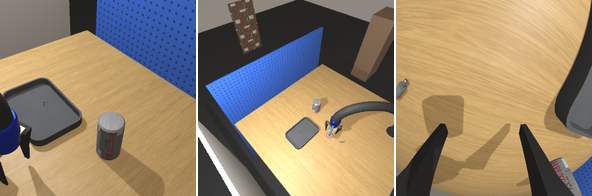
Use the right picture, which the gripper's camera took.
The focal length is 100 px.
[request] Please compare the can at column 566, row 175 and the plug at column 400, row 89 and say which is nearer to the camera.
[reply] The plug is the nearer one.
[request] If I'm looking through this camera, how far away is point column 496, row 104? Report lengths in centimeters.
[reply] Roughly 10.1 centimeters from the viewpoint.
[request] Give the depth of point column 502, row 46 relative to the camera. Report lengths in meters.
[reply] Depth: 0.077 meters.
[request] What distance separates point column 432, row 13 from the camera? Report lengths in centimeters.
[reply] Roughly 5.7 centimeters from the viewpoint.
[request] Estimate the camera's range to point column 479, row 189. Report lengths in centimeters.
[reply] I'd estimate 24.6 centimeters.
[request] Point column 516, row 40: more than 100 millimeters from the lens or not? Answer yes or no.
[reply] no
